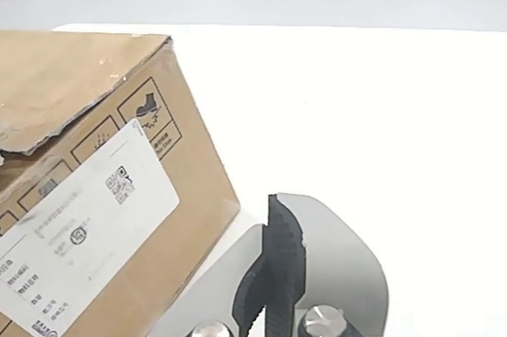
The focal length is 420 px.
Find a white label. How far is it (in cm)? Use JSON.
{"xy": [65, 251], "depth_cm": 23.6}
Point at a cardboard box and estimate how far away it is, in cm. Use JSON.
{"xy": [84, 136], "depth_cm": 22.9}
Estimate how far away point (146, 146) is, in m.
0.27
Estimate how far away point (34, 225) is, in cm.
21.7
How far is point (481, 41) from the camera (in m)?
0.45
